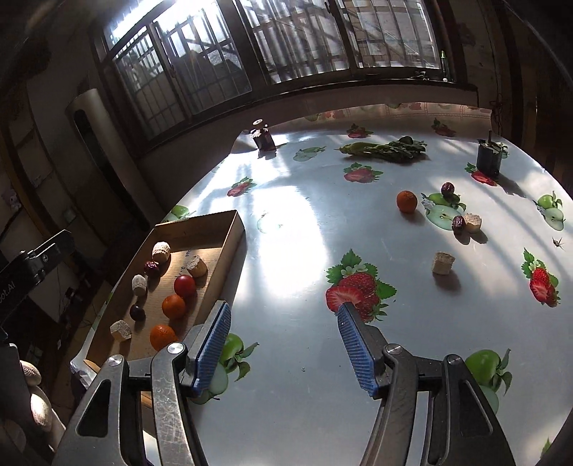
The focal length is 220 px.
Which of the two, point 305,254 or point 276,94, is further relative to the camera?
point 276,94

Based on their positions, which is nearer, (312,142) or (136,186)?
(312,142)

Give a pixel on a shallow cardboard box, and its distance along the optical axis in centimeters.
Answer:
(234, 229), 32.4 centimeters

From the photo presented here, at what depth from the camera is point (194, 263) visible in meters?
0.30

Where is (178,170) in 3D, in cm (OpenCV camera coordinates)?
(-90.3, -66.3, 166.3)

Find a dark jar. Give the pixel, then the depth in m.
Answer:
(263,138), 0.627 m

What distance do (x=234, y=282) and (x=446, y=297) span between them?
0.839 ft

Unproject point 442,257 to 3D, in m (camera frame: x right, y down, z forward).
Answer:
(0.166, 0.011, 0.186)

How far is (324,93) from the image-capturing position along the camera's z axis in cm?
101.0

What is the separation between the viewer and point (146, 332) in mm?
253

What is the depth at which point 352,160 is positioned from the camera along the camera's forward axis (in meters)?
0.44

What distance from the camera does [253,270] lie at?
28.9 cm

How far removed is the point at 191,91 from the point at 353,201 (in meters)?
1.77

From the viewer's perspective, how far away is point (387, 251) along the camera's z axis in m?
0.24

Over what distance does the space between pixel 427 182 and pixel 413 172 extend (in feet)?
0.14

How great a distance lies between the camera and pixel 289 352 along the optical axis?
7.69 inches

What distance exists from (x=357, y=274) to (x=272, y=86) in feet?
4.68

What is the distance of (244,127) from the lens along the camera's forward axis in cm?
128.9

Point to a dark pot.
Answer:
(489,159)

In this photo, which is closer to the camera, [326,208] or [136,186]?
[326,208]
